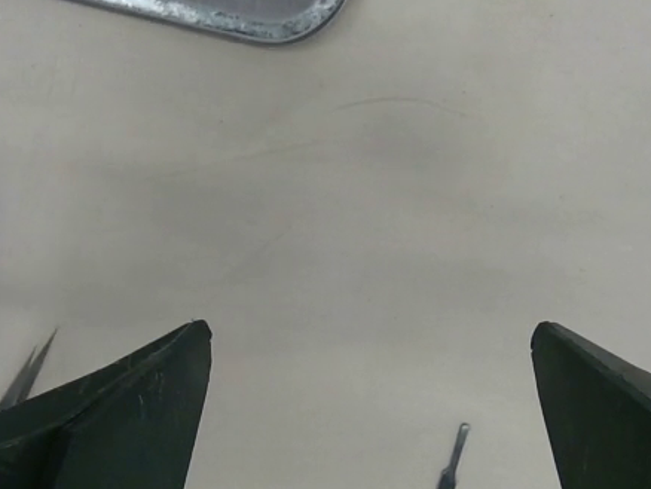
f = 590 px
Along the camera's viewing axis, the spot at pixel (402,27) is 9 in out.
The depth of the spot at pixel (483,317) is 10 in.
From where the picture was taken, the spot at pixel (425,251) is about 10 in away.
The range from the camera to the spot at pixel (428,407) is 11 in.
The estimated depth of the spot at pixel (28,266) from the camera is 11 in.
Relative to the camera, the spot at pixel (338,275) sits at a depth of 10 in.
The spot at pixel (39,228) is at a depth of 11 in.
